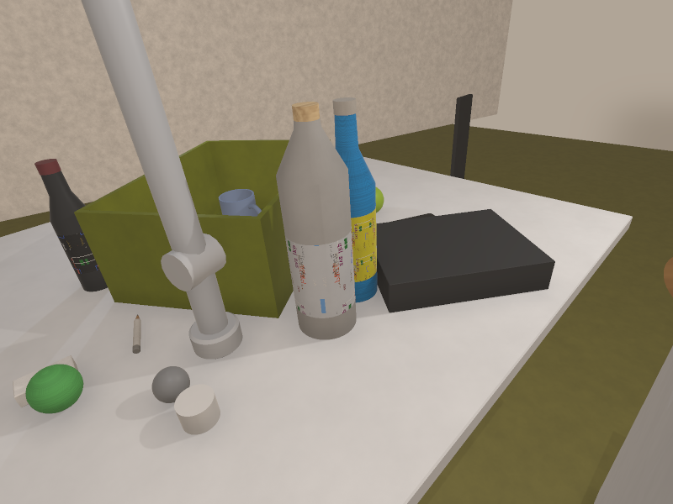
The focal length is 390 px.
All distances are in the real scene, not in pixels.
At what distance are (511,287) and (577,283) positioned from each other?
0.117 metres

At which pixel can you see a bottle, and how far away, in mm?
(70, 225), 633 mm

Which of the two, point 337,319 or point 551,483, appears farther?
point 551,483

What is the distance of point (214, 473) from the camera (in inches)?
15.51

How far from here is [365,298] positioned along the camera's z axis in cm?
61.9

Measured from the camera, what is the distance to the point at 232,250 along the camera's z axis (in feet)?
1.803

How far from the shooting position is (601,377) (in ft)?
4.953

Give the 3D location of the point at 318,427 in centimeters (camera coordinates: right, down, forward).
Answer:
(-2.0, 19.6, 43.1)

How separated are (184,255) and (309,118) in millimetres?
215

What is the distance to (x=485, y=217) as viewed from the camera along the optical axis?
72.6 centimetres

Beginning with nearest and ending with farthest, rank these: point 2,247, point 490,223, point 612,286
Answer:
point 490,223 → point 2,247 → point 612,286

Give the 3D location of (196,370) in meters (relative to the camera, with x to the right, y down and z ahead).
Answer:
(-0.187, 0.158, 0.517)

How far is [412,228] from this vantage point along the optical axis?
0.708 metres

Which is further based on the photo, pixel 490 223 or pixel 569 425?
pixel 569 425

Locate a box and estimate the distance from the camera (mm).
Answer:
(456, 260), 606 mm

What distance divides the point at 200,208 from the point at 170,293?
0.315 metres

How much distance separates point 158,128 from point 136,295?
0.351 meters

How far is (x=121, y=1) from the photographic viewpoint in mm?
346

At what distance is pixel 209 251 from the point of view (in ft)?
1.567

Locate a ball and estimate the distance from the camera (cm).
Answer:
[54, 388], 44.6 cm
